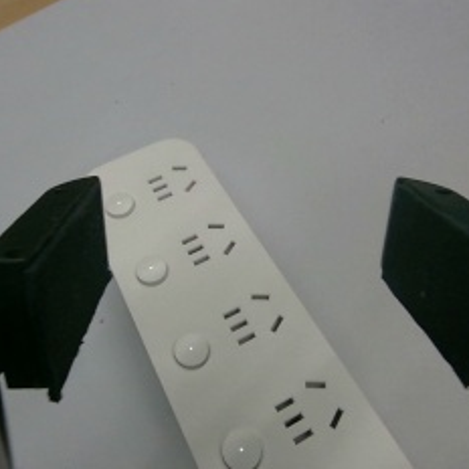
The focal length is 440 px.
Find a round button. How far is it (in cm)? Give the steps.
Location: (241, 443)
Endpoints: (223, 448), (261, 448)
Size in pixels = 261 - 223 = 38 px
Real size ~ 1.4 cm
Depth = focal length * real size / size in pixels = 440 * 1.4 / 38 = 16.2 cm
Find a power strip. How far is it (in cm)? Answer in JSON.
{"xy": [271, 405], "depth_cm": 16.7}
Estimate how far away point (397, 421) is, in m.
0.19
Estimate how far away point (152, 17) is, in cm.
36.9
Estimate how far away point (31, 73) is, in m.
0.34
